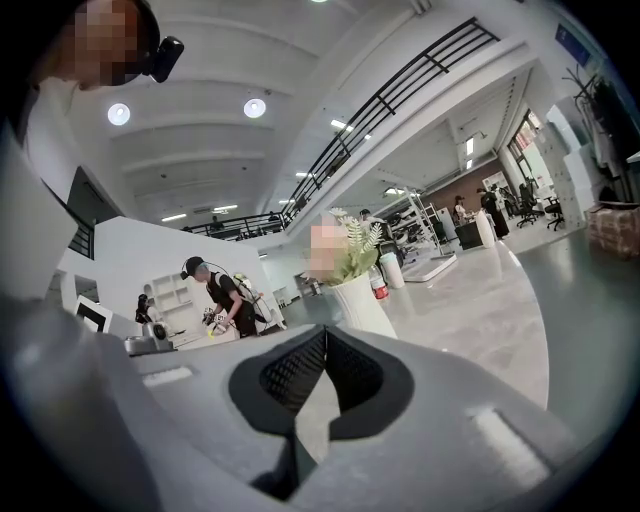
Prompt: I need to know which of pixel (410, 225) and pixel (367, 326) is farther from the camera. Tell me briefly.
Response: Probably pixel (410, 225).

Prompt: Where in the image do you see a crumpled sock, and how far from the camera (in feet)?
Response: I don't see a crumpled sock.

Prompt: What is the depth value of pixel (322, 183)? Tell me briefly.
Response: Maybe 14.1 ft.

